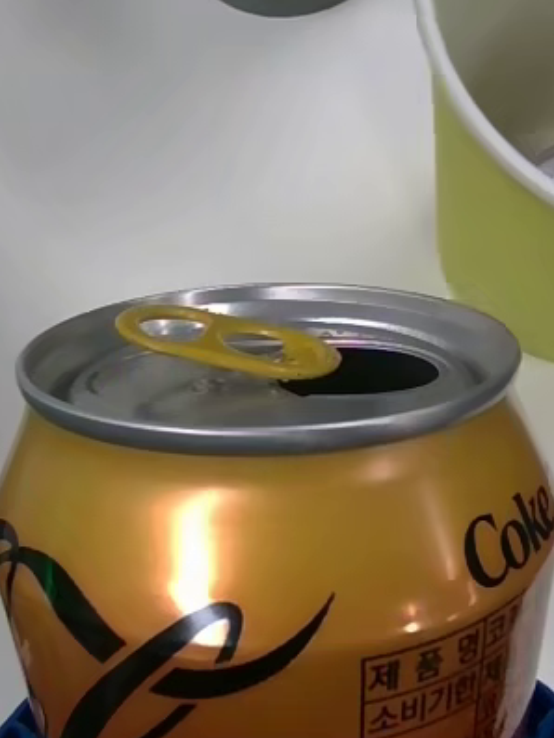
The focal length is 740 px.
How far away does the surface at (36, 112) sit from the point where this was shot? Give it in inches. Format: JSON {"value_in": 21.8}
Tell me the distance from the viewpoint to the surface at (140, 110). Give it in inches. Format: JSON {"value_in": 21.4}
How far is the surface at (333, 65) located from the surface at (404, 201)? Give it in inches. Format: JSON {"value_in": 4.6}
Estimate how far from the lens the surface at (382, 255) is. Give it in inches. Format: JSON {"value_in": 19.2}
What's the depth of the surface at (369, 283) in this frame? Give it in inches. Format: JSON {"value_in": 19.0}
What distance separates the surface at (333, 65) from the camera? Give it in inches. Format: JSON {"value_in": 20.9}
